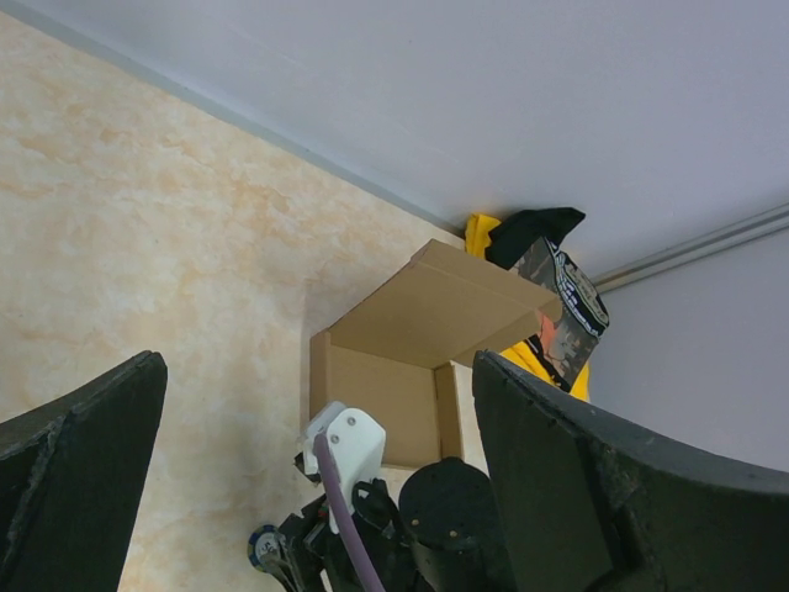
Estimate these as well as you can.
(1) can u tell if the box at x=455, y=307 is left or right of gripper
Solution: right
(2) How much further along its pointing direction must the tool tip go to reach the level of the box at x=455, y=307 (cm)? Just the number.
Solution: 27.3
